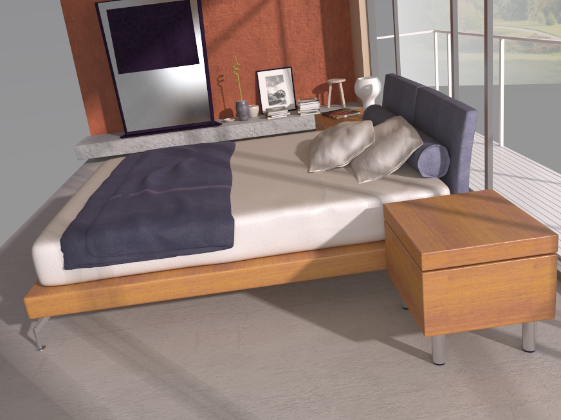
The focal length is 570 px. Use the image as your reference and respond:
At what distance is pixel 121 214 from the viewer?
3.08 m

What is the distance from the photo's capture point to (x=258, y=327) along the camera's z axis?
9.75 ft

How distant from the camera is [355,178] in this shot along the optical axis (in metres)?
3.29

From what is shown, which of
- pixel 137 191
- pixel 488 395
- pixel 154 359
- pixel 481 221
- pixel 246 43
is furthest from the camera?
pixel 246 43

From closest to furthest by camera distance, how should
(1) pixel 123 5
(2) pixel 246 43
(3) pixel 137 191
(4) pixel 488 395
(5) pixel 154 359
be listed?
(4) pixel 488 395, (5) pixel 154 359, (3) pixel 137 191, (1) pixel 123 5, (2) pixel 246 43

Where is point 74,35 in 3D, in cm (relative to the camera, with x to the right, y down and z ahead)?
(-252, -214, 695)

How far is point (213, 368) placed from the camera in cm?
268

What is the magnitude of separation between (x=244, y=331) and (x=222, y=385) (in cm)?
43

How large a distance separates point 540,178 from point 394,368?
2.58 meters

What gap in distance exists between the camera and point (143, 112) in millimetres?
6851

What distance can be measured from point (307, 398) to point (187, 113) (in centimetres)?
505

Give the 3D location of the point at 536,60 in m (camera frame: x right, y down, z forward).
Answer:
(9.53, -5.59, 21.13)

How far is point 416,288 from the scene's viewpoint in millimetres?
2424

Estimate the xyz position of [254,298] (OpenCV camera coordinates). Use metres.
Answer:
(-0.15, 0.51, 3.28)

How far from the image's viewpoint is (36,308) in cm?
294

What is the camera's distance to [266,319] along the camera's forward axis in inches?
120

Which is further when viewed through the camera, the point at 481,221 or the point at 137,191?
the point at 137,191

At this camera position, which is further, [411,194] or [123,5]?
[123,5]

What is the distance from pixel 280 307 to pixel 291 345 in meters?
0.39

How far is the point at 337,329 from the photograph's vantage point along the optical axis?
9.41ft

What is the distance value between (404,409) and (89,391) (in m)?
1.41

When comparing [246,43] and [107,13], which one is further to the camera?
[246,43]

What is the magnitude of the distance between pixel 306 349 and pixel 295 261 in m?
0.46
